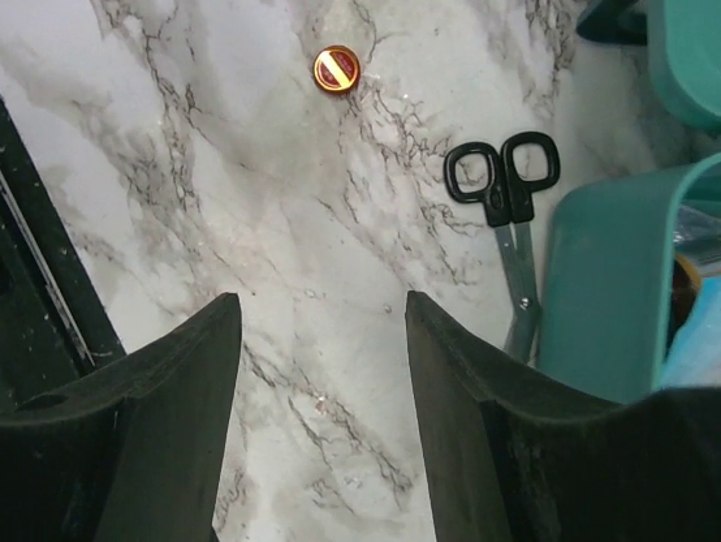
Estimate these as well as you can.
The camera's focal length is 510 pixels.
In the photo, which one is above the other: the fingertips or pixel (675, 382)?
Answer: the fingertips
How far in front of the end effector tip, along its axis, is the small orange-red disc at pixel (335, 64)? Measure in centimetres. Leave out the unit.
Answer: 16.8
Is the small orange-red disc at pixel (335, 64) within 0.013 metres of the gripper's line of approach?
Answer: no
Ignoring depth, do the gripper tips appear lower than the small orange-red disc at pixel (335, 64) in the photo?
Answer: yes
